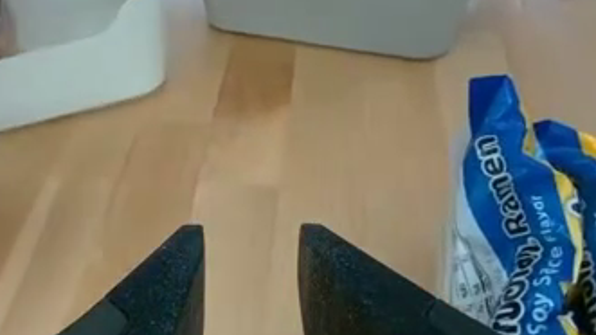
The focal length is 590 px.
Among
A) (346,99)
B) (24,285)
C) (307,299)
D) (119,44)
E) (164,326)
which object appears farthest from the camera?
(346,99)

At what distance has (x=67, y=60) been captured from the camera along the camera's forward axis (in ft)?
1.10

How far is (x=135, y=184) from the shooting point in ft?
1.09

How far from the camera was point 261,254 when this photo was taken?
30.4 centimetres

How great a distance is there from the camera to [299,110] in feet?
1.24

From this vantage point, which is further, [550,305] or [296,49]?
[296,49]

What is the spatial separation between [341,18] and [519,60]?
0.12m

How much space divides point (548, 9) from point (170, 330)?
1.489 feet

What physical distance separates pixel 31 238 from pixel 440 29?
11.12 inches

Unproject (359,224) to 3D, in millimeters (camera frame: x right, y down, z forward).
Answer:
(31, 30, 319)

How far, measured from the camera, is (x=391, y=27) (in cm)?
39.5

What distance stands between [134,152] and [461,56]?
22.9cm

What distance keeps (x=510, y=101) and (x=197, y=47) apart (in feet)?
0.89

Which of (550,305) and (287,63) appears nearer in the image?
(550,305)

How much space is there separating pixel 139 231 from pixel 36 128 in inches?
4.55

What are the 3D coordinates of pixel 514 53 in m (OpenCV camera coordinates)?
(0.142, -0.077, 0.419)

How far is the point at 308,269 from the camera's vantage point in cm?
9.8

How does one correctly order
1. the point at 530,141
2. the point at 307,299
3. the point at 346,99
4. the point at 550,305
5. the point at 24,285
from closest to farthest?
1. the point at 307,299
2. the point at 550,305
3. the point at 530,141
4. the point at 24,285
5. the point at 346,99

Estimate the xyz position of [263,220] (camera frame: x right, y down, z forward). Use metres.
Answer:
(-0.020, 0.029, 0.318)

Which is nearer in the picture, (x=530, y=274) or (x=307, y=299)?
(x=307, y=299)

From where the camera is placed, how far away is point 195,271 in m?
0.09

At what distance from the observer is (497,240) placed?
8.15 inches

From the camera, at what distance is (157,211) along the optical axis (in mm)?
319
